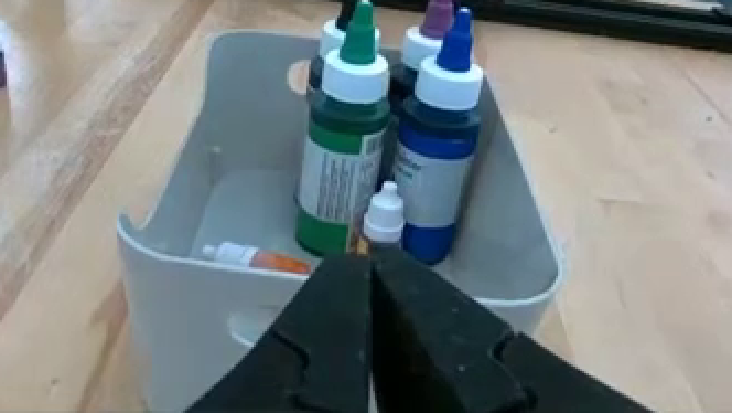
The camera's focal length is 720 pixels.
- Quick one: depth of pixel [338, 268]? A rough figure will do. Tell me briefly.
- Somewhere near 10 centimetres.
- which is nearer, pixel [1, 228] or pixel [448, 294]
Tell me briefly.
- pixel [448, 294]
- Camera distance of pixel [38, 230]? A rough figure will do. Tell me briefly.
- Estimated at 33 centimetres.
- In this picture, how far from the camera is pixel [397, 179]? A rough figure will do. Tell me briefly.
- Its depth is about 33 centimetres.
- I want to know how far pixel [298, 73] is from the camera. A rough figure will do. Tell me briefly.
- 37 centimetres or so.
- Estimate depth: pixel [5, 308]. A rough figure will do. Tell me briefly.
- Roughly 28 centimetres from the viewpoint.
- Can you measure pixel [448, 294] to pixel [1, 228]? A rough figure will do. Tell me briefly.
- They're about 30 centimetres apart.
